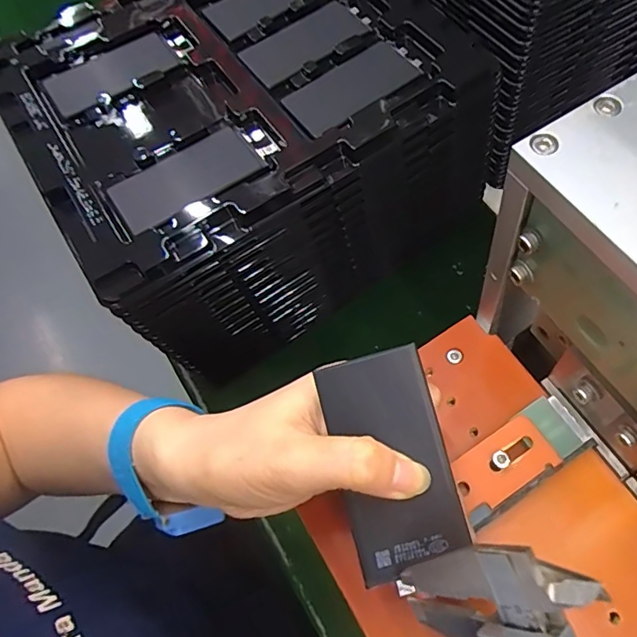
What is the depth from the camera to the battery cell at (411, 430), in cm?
20.4
